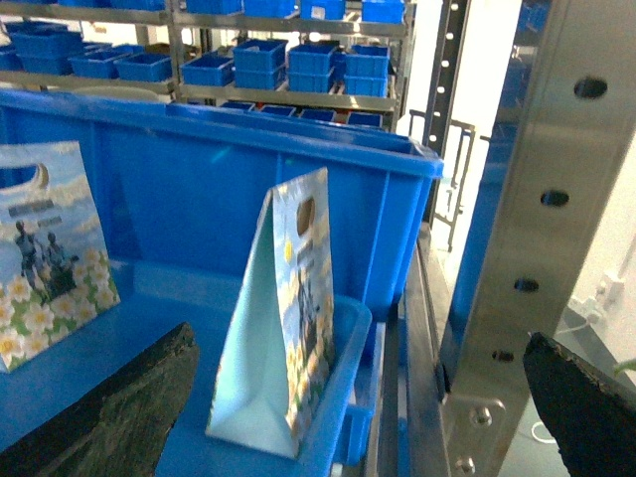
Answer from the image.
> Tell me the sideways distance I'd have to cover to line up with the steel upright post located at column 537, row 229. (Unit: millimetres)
Roughly 95 millimetres to the right for the steel upright post located at column 537, row 229.
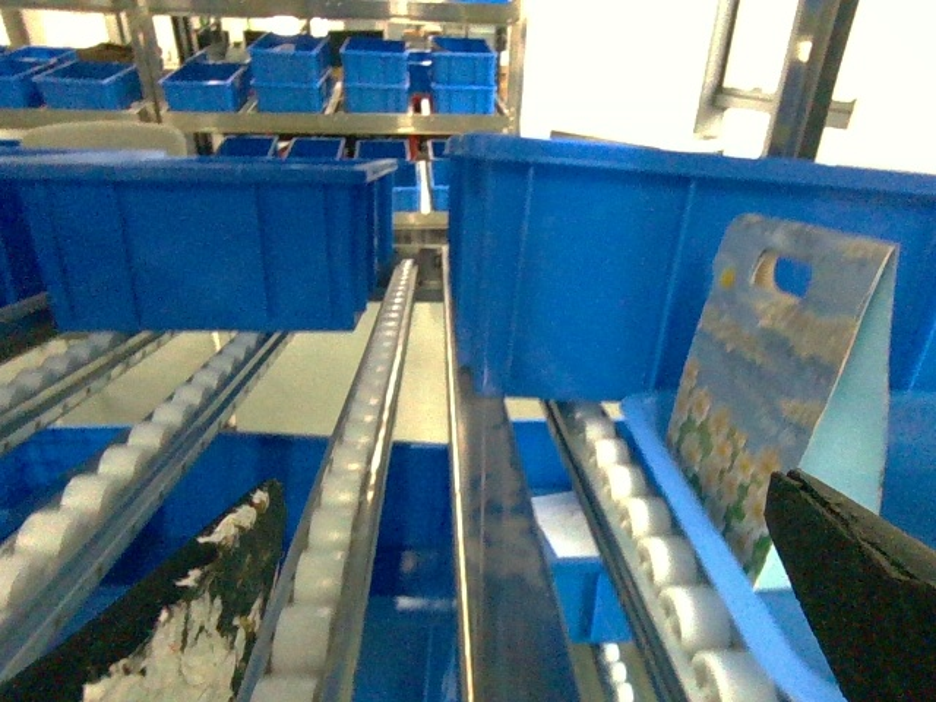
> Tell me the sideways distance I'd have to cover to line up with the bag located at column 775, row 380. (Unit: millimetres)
Roughly 125 millimetres to the right for the bag located at column 775, row 380.
